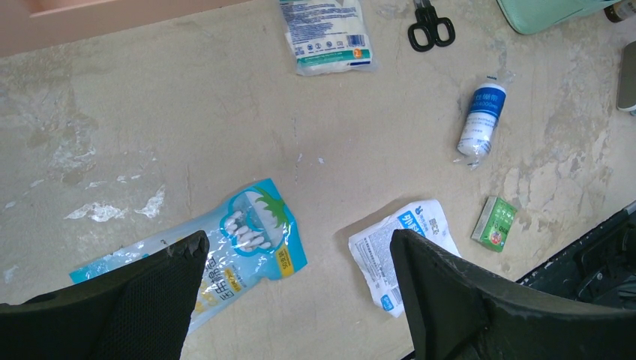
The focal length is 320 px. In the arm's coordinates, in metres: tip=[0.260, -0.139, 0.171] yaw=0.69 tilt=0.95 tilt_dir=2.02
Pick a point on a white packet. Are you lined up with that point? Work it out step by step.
White packet: at (325, 30)
Going straight down, the gripper lands at: (262, 223)
Gap right in the image ≈ 0.056 m
Gap up in the image ≈ 0.186 m
Image right, in the arm's axes = (cos(yaw), sin(yaw)) = (cos(0.69), sin(0.69)) = (0.771, 0.637)
Image up, in the arm's axes = (-sin(yaw), cos(yaw)) = (-0.637, 0.771)
Move = gap right × image right + gap up × image up = 0.056 × (0.771, 0.637) + 0.186 × (-0.637, 0.771) = (-0.075, 0.179) m
Goal = tip + move = (0.260, -0.139) + (-0.075, 0.179) = (0.185, 0.040) m
Distance to move = √((-0.075)² + 0.179²) = 0.194 m
Lined up (within 0.02 m)? 0.194 ≥ 0.02, so no
